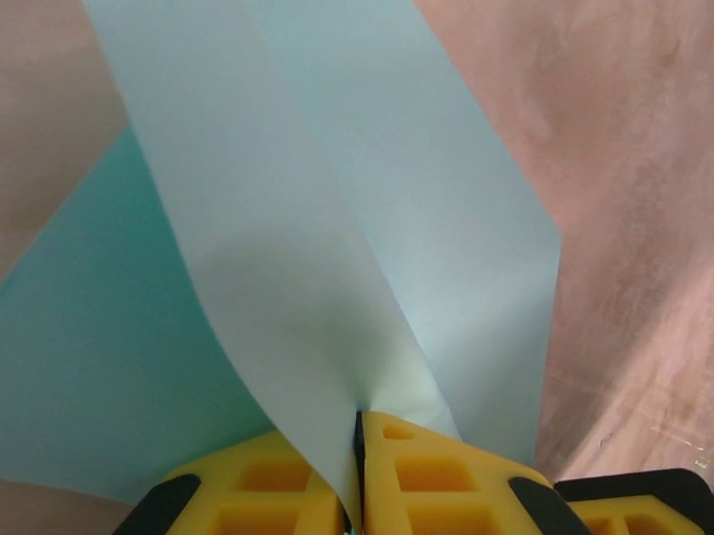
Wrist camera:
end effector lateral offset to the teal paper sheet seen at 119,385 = Left: 3.4 cm
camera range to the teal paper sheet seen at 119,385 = 6.4 cm
